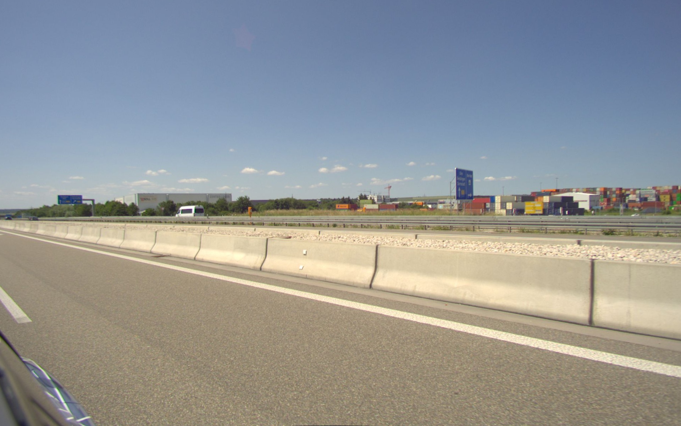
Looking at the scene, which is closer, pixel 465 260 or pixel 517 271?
pixel 517 271

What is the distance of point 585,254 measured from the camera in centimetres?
558

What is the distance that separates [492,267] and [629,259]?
174 cm

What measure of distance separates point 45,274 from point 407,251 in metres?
9.11

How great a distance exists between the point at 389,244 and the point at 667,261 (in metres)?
4.51

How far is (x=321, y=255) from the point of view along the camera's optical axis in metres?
7.98

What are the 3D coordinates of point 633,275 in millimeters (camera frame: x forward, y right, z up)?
(4424, 3729, -776)

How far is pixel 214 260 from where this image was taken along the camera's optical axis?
10.6 m

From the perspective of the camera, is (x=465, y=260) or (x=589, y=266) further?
(x=465, y=260)

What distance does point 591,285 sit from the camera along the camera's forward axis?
470cm

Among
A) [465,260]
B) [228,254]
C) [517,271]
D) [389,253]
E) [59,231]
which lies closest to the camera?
[517,271]

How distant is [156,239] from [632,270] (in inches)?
560

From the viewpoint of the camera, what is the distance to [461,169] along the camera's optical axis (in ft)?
126

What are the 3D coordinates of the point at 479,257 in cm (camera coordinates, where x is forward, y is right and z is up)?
(568, 232, -71)

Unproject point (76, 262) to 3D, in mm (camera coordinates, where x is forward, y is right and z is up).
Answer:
(11336, -8281, -1578)

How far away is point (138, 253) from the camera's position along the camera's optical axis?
46.0 ft

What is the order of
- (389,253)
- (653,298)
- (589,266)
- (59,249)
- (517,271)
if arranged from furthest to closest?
(59,249)
(389,253)
(517,271)
(589,266)
(653,298)

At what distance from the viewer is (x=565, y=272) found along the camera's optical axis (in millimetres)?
4906

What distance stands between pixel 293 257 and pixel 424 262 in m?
3.42

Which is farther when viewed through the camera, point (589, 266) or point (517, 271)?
point (517, 271)

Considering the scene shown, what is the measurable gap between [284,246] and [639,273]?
6.71 metres

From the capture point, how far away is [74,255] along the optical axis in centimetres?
1353

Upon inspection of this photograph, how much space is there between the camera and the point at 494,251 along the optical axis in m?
5.84
